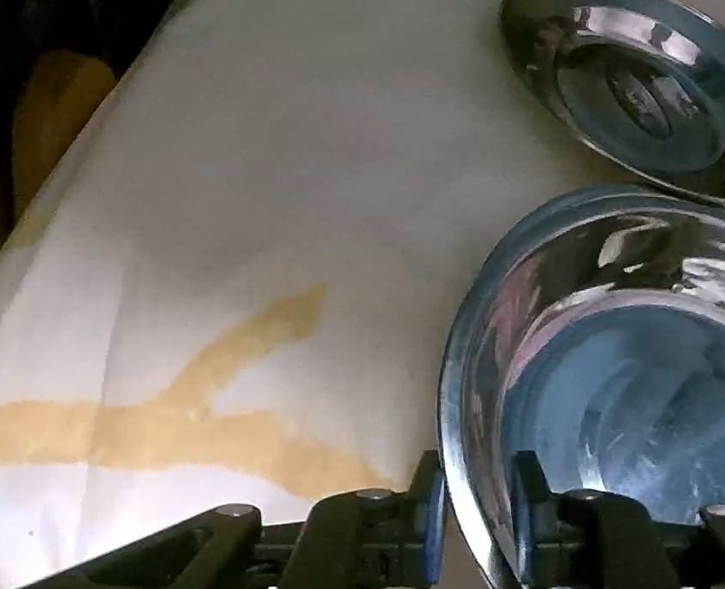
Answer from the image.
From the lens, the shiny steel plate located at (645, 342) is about 18.4 cm away.
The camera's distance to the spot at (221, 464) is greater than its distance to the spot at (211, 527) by 8.8 cm.
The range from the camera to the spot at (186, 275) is 20.5 cm.
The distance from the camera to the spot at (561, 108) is 24.5 cm.
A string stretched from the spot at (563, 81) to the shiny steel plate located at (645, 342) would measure 13.3 cm.
